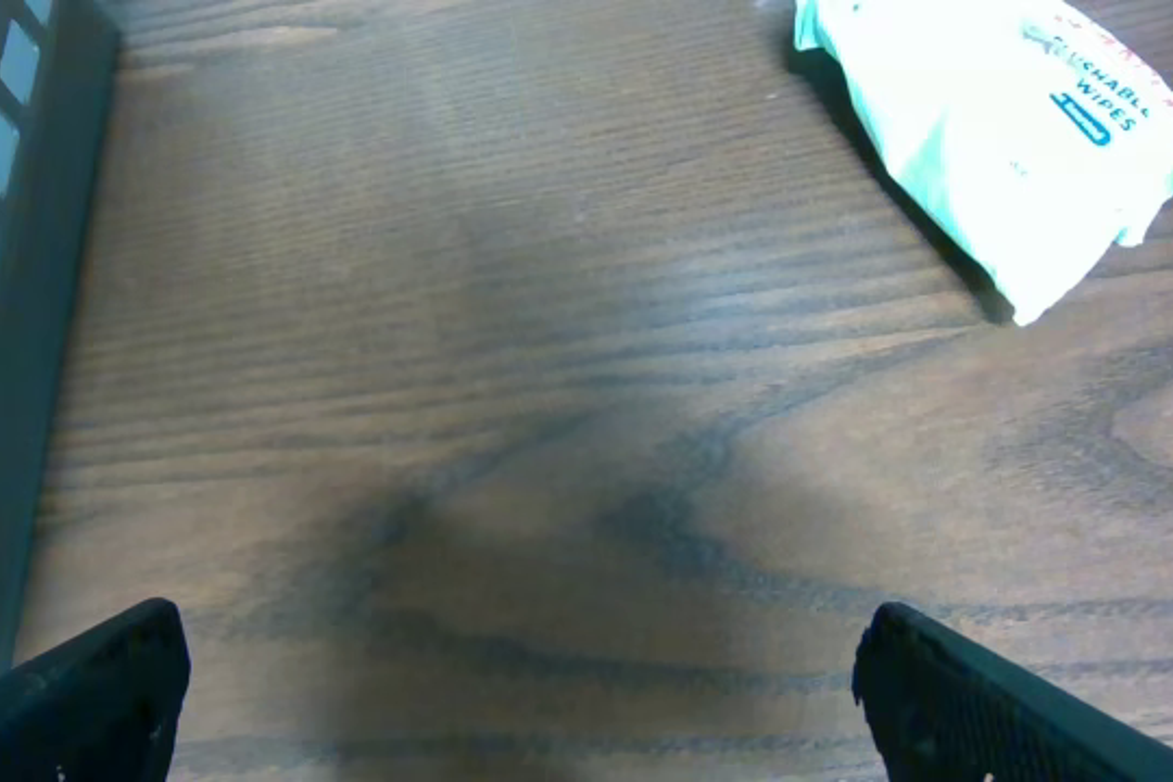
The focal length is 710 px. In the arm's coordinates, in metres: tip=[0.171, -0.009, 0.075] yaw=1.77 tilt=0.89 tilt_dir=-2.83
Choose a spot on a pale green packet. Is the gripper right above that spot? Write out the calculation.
Pale green packet: pixel (1039, 140)
Spot straight below the gripper: (559, 671)
Error right in the image ≈ 0.131 m
Error up in the image ≈ 0.128 m
Image right, in the arm's axes = (cos(yaw), sin(yaw)) = (cos(1.77), sin(1.77)) = (-0.198, 0.980)
Image up, in the arm's axes = (-sin(yaw), cos(yaw)) = (-0.980, -0.198)
Move = error right × image right + error up × image up = 0.131 × (-0.198, 0.980) + 0.128 × (-0.980, -0.198) = (-0.151, 0.103) m
New position = tip + move = (0.171, -0.009) + (-0.151, 0.103) = (0.020, 0.094) m
Length of the move = √((-0.151)² + 0.103²) = 0.183 m
Lined up (within 0.02 m)? 0.183 ≥ 0.02, so no
